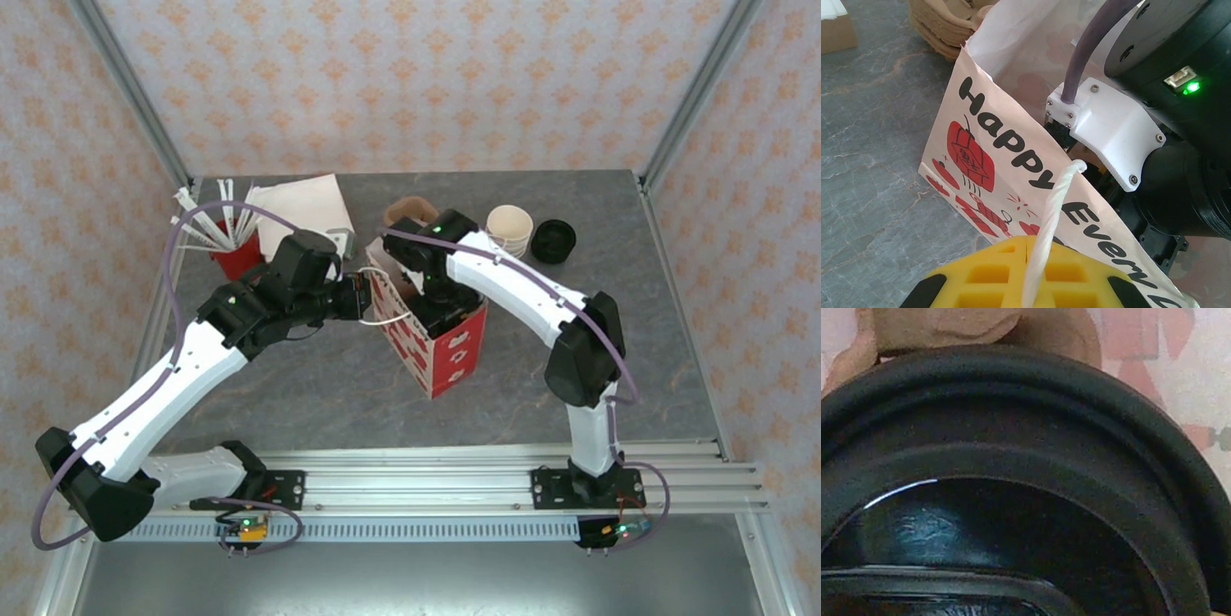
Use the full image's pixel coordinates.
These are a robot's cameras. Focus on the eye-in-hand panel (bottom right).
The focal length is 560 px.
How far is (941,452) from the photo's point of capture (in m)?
0.071

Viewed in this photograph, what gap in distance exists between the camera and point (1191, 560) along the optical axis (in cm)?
7.8

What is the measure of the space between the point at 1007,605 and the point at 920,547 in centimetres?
1.5

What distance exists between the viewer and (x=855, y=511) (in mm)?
73

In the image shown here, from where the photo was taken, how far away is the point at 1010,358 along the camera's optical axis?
8.1 cm

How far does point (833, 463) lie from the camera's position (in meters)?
0.078

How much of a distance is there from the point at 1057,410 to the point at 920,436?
0.022 meters

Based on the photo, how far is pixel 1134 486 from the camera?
3.06 inches

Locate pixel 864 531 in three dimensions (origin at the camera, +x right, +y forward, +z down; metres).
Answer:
(-0.022, 0.076, 0.010)

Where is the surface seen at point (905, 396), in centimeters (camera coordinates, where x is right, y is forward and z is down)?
(-1.8, 8.2, -1.0)

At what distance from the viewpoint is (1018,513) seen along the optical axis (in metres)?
0.076

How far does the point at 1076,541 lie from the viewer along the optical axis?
0.250 feet

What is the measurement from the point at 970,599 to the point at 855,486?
0.023 metres

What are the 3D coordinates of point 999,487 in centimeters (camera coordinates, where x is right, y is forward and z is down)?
(-0.4, 7.5, 0.3)

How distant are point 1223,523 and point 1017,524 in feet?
0.115

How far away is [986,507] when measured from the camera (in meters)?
0.076

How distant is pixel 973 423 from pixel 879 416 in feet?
0.051
